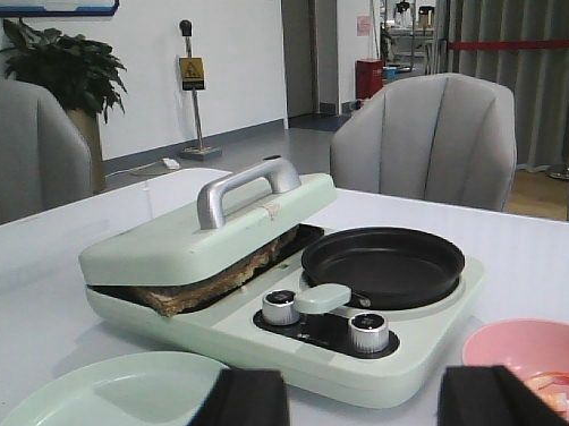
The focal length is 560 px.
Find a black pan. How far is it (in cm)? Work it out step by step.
Pixel: (396, 269)
Edges: (304, 269), (461, 269)
Apparent span = 461 - 304 = 157 px
Actual span: about 15.4 cm
Depth = focal length * actual span / apparent span = 560 * 15.4 / 157 = 54.9 cm
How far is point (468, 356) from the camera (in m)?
0.438
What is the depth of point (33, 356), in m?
0.548
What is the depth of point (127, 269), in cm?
50.4
